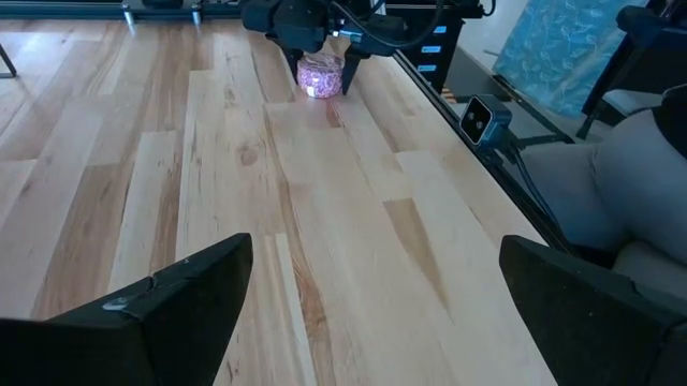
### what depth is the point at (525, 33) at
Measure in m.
2.393 meters.

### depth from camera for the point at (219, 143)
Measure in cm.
38.0 centimeters.

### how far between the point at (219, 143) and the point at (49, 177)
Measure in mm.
156 millimeters.

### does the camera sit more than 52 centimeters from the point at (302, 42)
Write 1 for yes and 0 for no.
0

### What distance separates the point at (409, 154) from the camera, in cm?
39.5 centimeters.

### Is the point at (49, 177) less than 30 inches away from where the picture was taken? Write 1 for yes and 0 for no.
1

